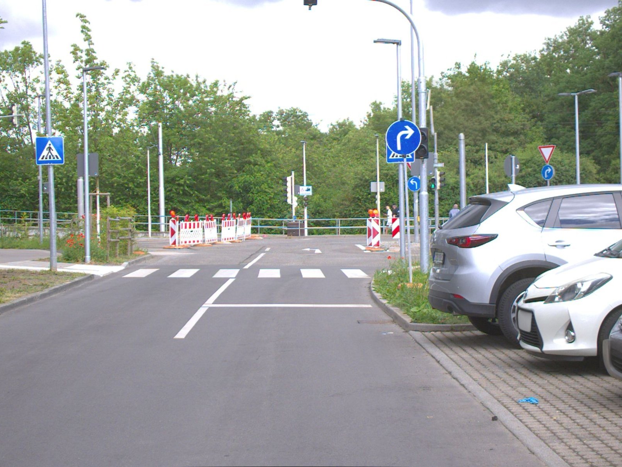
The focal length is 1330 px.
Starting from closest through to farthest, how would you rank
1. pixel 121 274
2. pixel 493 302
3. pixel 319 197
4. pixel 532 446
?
pixel 532 446 → pixel 493 302 → pixel 121 274 → pixel 319 197

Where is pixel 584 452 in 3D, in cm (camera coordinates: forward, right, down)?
(820, 168, 133)

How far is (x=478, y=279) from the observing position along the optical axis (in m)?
13.7

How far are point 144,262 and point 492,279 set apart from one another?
2372 cm

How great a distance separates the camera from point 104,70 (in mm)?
39689

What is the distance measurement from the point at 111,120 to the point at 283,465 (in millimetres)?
32790

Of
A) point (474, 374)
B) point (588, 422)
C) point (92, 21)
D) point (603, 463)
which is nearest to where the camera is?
point (603, 463)

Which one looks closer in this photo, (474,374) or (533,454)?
(533,454)

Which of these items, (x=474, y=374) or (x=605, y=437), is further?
(x=474, y=374)

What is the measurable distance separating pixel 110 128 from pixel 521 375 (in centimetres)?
2831

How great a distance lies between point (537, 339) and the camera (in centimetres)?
1212

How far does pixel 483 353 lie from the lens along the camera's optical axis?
1397 cm

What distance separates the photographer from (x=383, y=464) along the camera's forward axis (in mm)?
8047

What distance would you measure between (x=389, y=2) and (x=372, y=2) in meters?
0.34

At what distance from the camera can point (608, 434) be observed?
28.8 ft

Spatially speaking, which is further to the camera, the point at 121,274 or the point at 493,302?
the point at 121,274

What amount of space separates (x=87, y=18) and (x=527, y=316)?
29.3 m

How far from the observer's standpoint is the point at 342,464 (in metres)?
8.01

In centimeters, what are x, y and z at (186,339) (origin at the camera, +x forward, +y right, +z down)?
(1568, -146, 124)

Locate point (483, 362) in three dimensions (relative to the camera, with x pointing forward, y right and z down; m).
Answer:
(13.19, 1.70, 1.26)

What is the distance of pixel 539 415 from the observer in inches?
384

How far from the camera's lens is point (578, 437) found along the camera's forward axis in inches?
343

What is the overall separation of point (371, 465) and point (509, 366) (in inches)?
198
